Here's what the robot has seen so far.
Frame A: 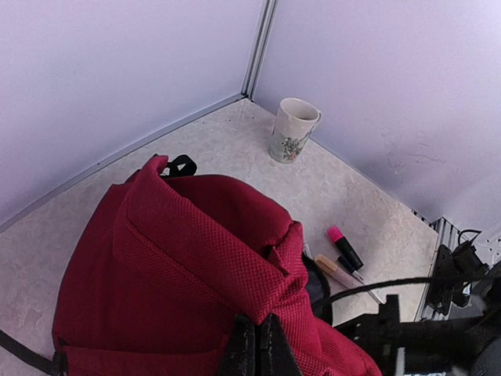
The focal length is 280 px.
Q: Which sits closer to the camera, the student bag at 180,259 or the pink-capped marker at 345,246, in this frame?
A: student bag
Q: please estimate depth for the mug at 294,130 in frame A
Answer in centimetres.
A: 59.2
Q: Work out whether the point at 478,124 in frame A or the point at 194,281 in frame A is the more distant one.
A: point at 478,124 in frame A
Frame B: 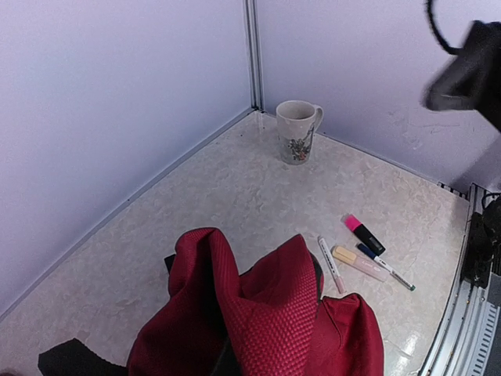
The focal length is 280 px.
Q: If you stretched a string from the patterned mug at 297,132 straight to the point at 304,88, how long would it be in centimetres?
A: 25.9
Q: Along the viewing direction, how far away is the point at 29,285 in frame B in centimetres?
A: 48.7
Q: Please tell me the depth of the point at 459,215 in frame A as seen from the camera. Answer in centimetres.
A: 64.8
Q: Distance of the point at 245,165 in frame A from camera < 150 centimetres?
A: Yes.
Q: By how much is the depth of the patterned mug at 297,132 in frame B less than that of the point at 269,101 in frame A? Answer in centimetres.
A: 26.8
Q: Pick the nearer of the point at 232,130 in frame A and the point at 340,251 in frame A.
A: point at 340,251 in frame A
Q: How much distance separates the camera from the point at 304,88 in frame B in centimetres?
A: 79.3
